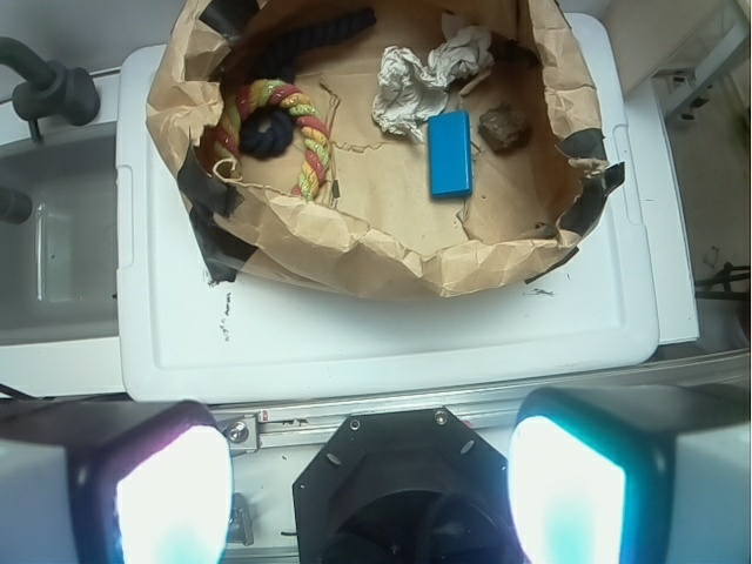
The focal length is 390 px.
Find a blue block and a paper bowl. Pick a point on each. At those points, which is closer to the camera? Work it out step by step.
Blue block: at (449, 154), depth: about 28.1 cm
Paper bowl: at (354, 252), depth: about 18.9 cm
Comparison: 18.9 < 28.1
Closer to the camera: paper bowl
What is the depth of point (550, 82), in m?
0.20
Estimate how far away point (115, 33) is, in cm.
28.7
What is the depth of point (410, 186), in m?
0.30
